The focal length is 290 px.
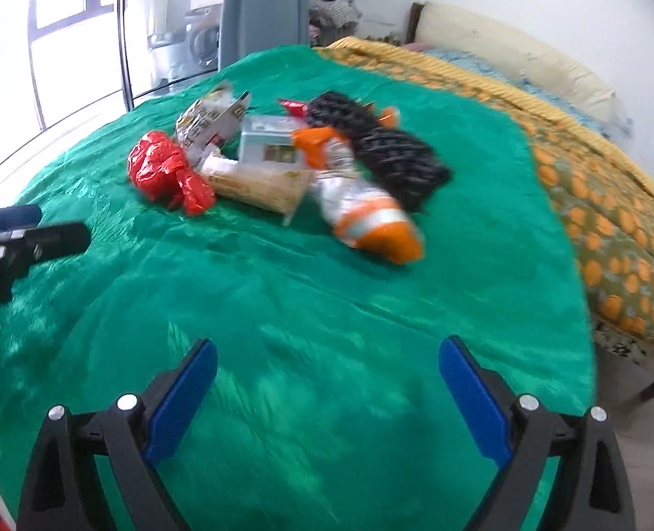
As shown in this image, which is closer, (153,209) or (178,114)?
(153,209)

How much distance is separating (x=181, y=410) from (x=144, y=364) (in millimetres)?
57

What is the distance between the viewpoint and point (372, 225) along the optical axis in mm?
151

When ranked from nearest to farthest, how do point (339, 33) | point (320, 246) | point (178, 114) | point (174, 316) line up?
point (174, 316), point (320, 246), point (178, 114), point (339, 33)

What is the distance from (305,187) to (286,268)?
2.32 inches

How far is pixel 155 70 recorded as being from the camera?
78.69 inches

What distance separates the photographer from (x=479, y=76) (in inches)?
35.27

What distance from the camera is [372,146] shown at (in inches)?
6.83

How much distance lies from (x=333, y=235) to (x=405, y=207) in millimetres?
49

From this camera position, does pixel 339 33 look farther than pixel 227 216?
Yes

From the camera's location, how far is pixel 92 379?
10.1cm

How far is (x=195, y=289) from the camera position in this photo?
14.5 centimetres

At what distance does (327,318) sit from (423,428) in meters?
0.07

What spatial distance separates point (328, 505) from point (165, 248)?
16.9 cm

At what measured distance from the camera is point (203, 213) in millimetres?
189

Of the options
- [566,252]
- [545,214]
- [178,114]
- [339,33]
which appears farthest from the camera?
[339,33]

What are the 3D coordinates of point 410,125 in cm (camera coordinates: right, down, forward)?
(12.0, -20.0, 36.4)

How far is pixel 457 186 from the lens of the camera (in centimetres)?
26.1

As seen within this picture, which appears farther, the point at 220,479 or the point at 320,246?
the point at 320,246

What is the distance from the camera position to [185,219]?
18.2 cm

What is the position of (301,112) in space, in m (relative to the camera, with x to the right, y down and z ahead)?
(-0.026, -0.155, 0.261)

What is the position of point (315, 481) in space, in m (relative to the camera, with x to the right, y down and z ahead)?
(-0.004, 0.087, 0.091)

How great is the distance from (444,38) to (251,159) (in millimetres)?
2222
